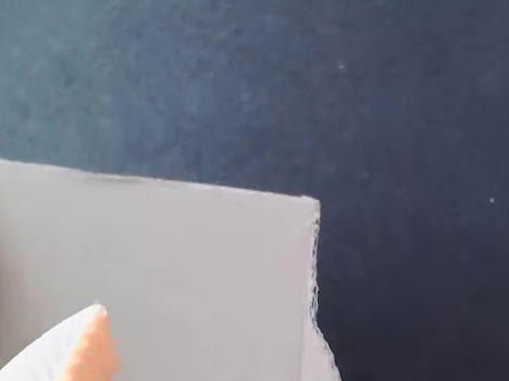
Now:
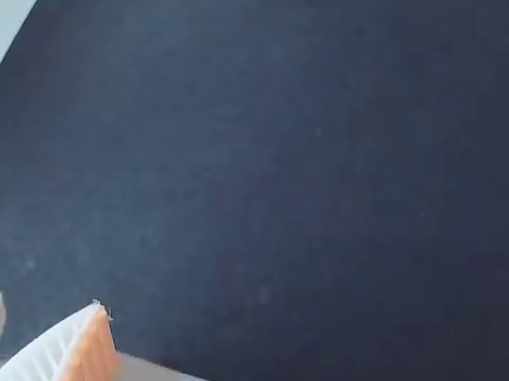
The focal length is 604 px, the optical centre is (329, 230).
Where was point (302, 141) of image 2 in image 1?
[313, 77]
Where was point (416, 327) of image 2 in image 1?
[468, 362]
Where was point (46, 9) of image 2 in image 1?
out of view
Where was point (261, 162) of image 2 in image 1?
[255, 106]
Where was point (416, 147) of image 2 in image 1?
[473, 94]
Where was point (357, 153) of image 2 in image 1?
[390, 99]
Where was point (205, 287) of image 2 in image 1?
hidden
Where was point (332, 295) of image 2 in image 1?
[352, 310]
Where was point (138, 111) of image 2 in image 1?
[96, 34]
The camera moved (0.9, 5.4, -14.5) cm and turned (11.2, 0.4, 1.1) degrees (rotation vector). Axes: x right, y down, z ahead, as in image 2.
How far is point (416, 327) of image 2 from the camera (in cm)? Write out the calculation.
In image 1: (468, 362)
Lens distortion: too large to triangulate
Depth ≈ 42.6 cm
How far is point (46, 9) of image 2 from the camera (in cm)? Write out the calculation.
In image 1: out of view, so can't triangulate
Depth ≈ 70.2 cm
